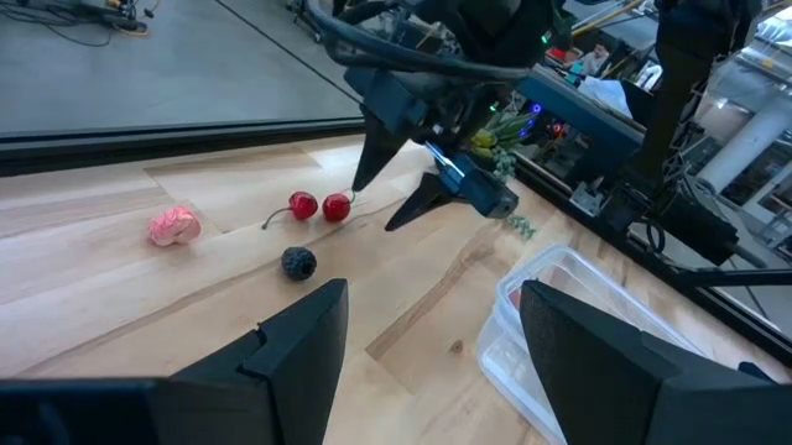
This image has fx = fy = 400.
Would denying that the pink berry located at (173, 225) is to the right of the dark berry located at (297, 262) be a mistake?
(a) no (b) yes
a
Which edge of the photo, left or right, is the pink berry located at (173, 225) farther from?
(a) right (b) left
a
Looking through the wrist camera, on which side of the gripper would you not find the dark berry located at (297, 262): left or right?
(a) right (b) left
a
